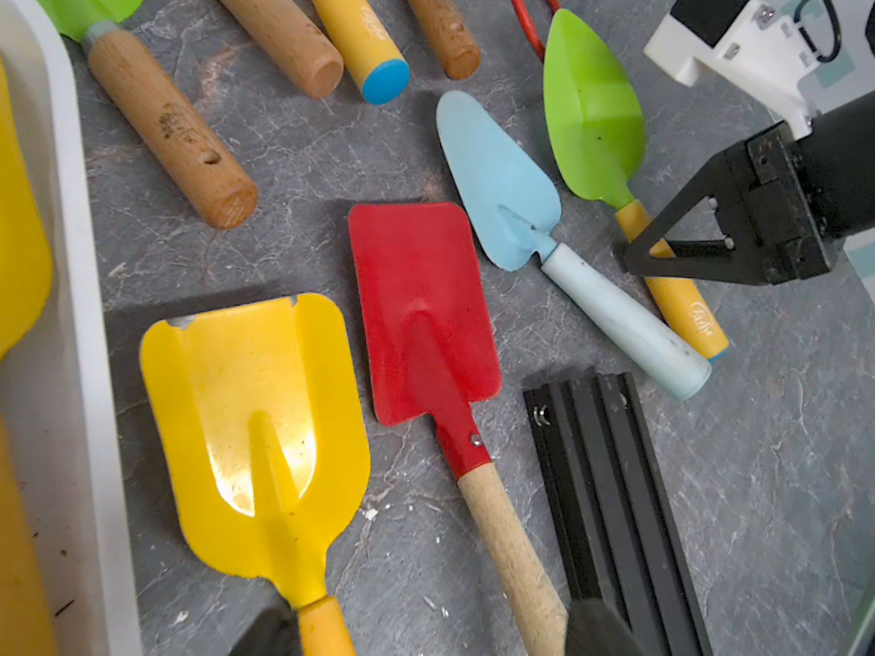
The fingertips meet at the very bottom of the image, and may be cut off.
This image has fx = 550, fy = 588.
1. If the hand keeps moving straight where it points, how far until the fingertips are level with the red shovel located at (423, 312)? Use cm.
About 16.4 centimeters.
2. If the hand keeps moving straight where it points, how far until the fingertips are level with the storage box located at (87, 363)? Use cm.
About 5.0 centimeters.
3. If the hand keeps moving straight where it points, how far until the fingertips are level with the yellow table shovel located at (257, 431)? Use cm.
About 9.4 centimeters.
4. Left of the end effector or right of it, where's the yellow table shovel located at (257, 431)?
Left.
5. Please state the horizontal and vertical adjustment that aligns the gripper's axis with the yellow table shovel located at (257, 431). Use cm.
Left by 5.9 centimeters, down by 2.9 centimeters.
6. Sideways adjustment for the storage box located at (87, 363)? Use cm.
Left by 8.0 centimeters.
